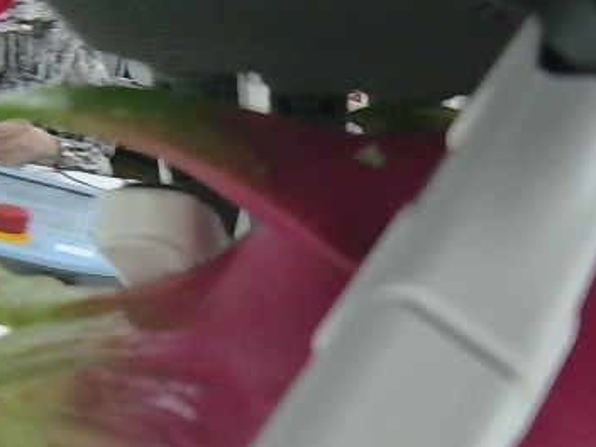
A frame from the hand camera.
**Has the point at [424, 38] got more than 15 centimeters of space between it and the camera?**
nope

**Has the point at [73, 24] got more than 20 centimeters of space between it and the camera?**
nope

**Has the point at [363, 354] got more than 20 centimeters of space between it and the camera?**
nope

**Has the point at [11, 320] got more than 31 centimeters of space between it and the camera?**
nope

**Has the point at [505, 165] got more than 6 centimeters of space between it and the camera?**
yep

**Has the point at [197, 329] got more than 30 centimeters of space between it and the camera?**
nope

